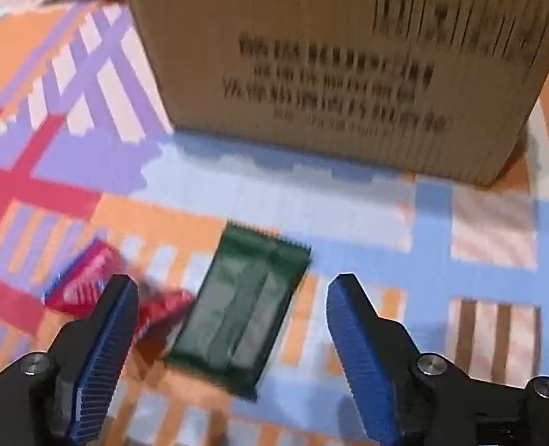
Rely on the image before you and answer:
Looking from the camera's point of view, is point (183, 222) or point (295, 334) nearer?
point (295, 334)

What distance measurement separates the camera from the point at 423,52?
18.2cm

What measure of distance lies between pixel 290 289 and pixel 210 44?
5.61 inches

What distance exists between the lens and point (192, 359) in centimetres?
21.2

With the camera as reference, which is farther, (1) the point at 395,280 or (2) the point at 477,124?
(1) the point at 395,280

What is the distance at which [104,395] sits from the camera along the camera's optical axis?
0.086 metres

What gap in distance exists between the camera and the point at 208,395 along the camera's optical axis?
209mm

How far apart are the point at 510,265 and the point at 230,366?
0.176m

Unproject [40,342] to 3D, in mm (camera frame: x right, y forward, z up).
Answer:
(-141, 224, -78)

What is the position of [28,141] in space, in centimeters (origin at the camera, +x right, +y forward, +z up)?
(-21.1, 31.2, 6.6)

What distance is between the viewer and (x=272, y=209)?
265 millimetres

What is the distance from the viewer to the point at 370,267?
24.0 centimetres

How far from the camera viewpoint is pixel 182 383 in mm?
213

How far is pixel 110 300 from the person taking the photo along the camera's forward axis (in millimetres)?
105

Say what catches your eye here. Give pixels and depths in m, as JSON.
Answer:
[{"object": "cloth", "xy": [62, 135], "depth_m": 0.311}, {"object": "box", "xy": [334, 55], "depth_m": 0.200}]

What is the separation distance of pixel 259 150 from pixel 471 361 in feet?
0.638

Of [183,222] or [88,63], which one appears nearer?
[183,222]

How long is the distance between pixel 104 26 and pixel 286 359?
0.381 metres
